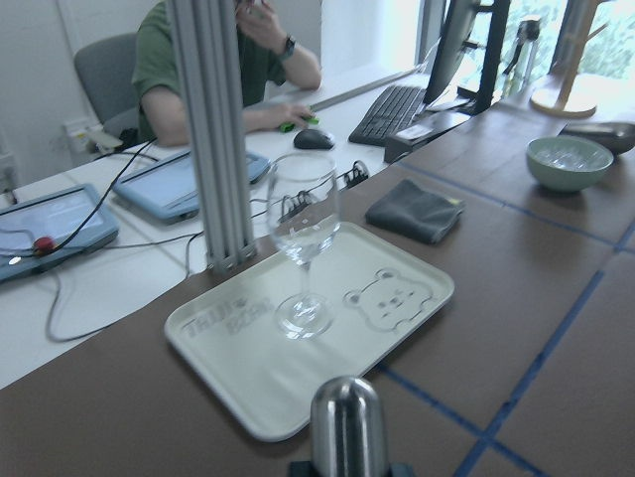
(1) Can you tell me whether the point at [300, 65] or the point at [28, 452] is closer to the camera?
Options: the point at [300, 65] | the point at [28, 452]
Solution: the point at [28, 452]
(2) The point at [42, 335] vs the point at [203, 449], which is nearer the lens?
Options: the point at [203, 449] | the point at [42, 335]
Solution: the point at [203, 449]
(3) Which of these two is further from the camera: the point at [606, 310], the point at [358, 238]?
Options: the point at [358, 238] | the point at [606, 310]
Solution: the point at [358, 238]
(4) Please determine how far apart the point at [42, 335] and the point at [28, 452] are.
Options: 208 mm | 314 mm | 138 mm | 475 mm
Solution: 208 mm
(5) What's the camera depth reading for the point at [550, 228]?
Options: 425 mm | 990 mm | 649 mm
Solution: 649 mm
